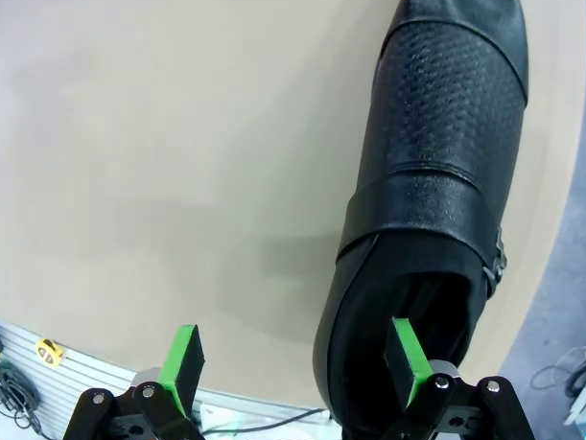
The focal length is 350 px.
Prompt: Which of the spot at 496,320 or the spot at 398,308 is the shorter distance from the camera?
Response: Between the spot at 496,320 and the spot at 398,308, the one more in the foreground is the spot at 398,308.

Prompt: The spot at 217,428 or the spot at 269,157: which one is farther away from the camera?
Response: Seen from the camera, of the spot at 217,428 and the spot at 269,157 the further one is the spot at 217,428.

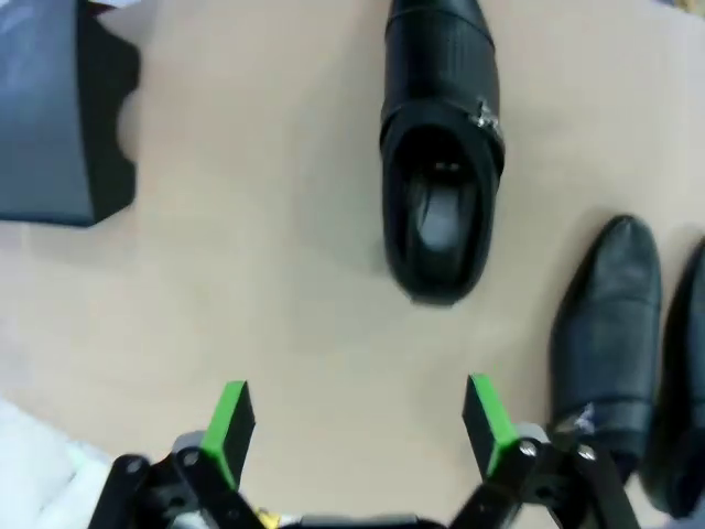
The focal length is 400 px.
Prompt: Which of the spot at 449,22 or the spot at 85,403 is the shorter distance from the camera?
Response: Between the spot at 449,22 and the spot at 85,403, the one more in the foreground is the spot at 449,22.

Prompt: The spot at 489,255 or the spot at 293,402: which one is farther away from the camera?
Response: Seen from the camera, of the spot at 489,255 and the spot at 293,402 the further one is the spot at 293,402.

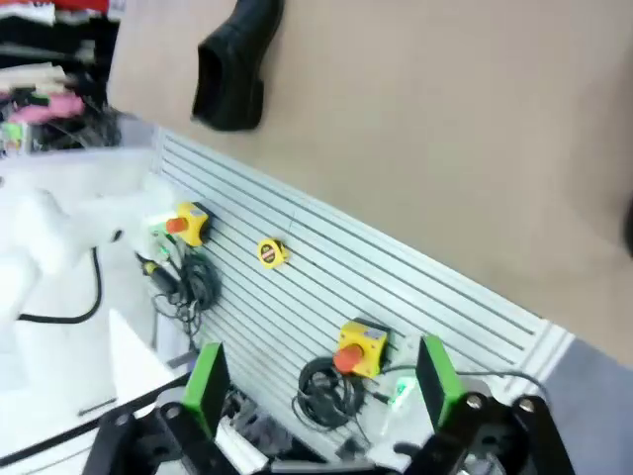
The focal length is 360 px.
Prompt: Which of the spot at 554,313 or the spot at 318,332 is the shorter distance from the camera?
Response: Between the spot at 554,313 and the spot at 318,332, the one more in the foreground is the spot at 554,313.

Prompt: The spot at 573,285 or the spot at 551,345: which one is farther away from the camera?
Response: Seen from the camera, of the spot at 573,285 and the spot at 551,345 the further one is the spot at 551,345.

